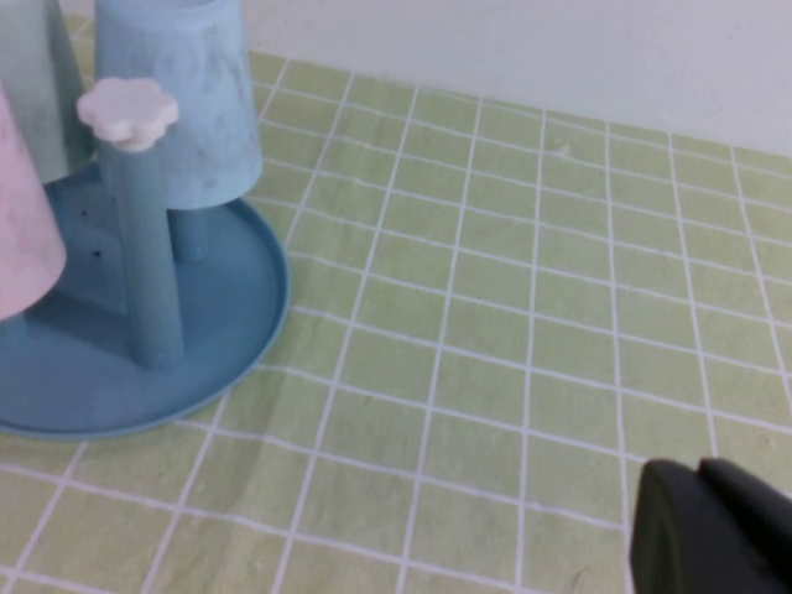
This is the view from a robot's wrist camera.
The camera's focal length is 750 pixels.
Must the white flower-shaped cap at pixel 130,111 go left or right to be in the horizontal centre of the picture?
Right.
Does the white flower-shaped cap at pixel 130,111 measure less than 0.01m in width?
No.
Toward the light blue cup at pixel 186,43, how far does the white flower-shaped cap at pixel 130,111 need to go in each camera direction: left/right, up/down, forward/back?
0.007m right, 0.038m up, 0.042m forward.
